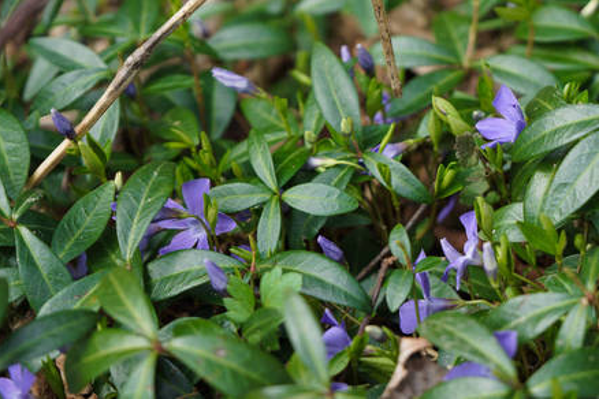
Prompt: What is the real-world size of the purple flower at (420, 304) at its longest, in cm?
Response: 2.8 centimeters

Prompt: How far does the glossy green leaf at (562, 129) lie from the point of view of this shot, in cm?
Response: 34.2 centimeters

